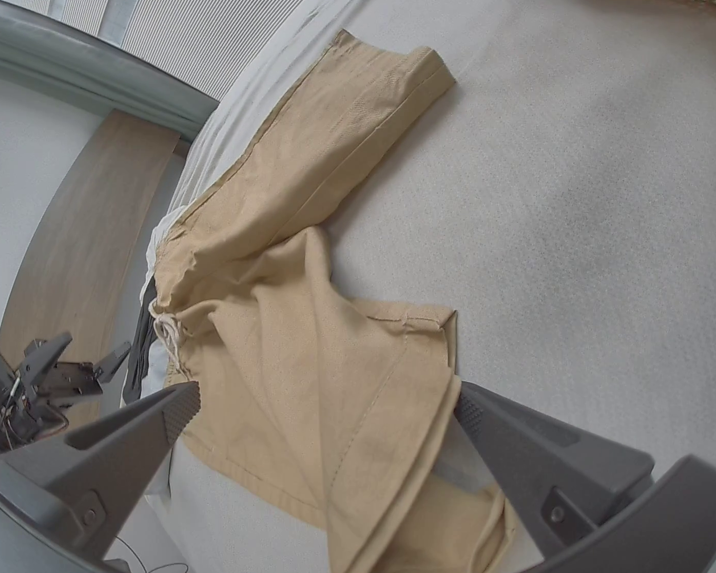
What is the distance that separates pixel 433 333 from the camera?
117 mm

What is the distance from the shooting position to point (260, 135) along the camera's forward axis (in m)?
0.33

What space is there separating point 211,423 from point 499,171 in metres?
0.31

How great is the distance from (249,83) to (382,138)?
0.74 metres

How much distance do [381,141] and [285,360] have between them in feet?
0.47

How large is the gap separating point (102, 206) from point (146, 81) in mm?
602

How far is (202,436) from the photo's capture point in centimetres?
23.7

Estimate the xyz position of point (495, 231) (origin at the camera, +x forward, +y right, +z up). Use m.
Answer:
(0.107, 0.059, 0.022)

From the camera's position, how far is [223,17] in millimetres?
651

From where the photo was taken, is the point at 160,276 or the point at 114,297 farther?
the point at 114,297

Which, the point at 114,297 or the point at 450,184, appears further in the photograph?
the point at 114,297

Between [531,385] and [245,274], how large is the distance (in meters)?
0.21

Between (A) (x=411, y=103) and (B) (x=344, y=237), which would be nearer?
(A) (x=411, y=103)

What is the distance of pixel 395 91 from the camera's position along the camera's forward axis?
13.0 centimetres

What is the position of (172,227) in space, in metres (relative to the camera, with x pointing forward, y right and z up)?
(0.411, -0.343, 0.104)

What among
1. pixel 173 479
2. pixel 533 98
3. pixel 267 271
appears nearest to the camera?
pixel 533 98

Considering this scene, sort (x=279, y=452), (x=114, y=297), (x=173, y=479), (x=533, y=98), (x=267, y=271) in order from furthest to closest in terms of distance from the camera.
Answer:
(x=114, y=297) > (x=173, y=479) > (x=267, y=271) > (x=279, y=452) > (x=533, y=98)

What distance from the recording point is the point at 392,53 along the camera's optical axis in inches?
6.93

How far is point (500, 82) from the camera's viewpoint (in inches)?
4.37

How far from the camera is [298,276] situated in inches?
7.12

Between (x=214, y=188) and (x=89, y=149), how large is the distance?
102.7 centimetres

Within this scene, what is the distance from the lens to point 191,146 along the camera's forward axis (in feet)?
3.39

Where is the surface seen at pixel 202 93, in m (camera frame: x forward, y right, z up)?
(0.901, -0.708, 0.890)
